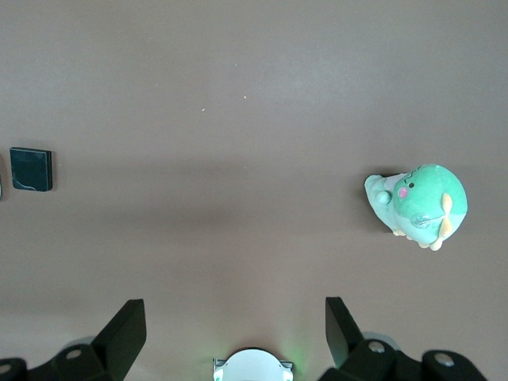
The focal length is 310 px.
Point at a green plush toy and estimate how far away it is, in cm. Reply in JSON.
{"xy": [421, 202], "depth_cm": 45.4}
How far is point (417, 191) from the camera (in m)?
0.459
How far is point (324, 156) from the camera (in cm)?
60.7
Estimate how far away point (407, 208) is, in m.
0.468
